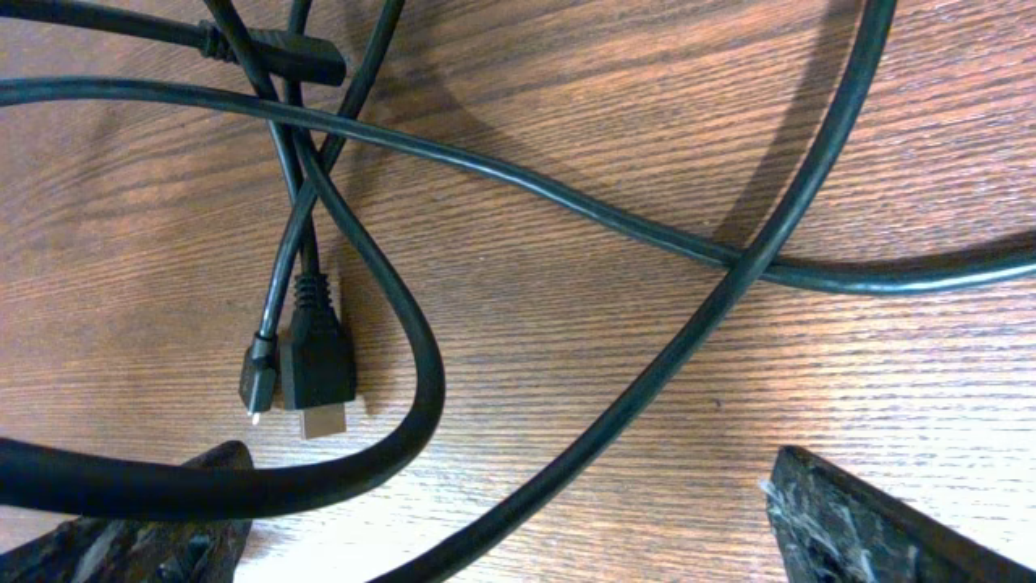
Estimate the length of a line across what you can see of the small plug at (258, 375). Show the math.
Actual size ≈ 2.9 cm
Endpoints: (258, 336), (258, 418)
Size in the image = 418 − 336 = 82 px
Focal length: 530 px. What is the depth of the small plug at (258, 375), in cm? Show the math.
Depth = focal length × actual size ÷ size in the image = 530 × 2.9 ÷ 82 = 18.7 cm
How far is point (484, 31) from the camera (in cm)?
15.6
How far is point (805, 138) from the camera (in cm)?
12.1
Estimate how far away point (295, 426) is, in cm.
18.7
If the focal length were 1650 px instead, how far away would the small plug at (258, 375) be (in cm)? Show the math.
Depth = focal length × actual size ÷ size in the image = 1650 × 2.9 ÷ 82 = 58.4 cm
